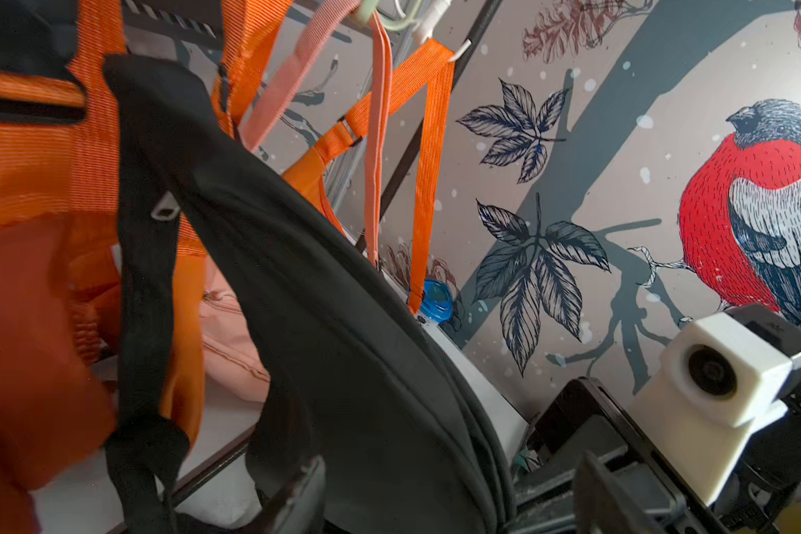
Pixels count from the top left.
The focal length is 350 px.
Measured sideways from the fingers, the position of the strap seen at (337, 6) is 7.7 centimeters left.
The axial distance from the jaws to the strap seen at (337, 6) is 23.5 centimeters.
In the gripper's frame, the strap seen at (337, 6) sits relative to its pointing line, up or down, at 13.2 centimeters up.
